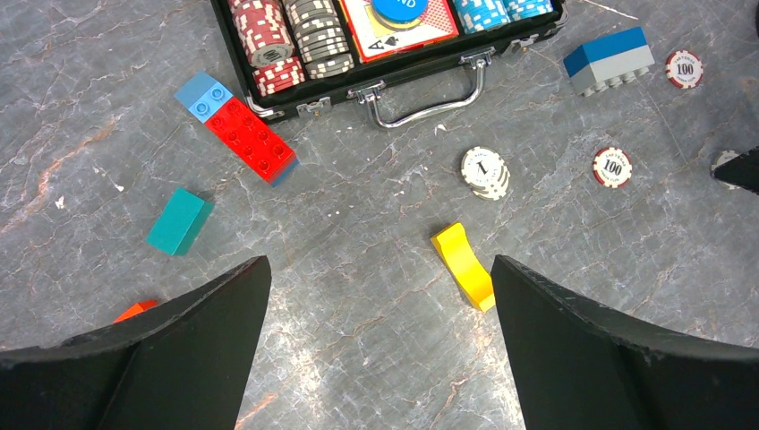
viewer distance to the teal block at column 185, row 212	30.7 cm
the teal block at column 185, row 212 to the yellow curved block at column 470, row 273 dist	24.2 cm
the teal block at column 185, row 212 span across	3.1 cm
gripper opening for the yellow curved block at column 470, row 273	2.6 cm
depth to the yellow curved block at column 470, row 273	34.2 cm
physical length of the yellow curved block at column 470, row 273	7.7 cm
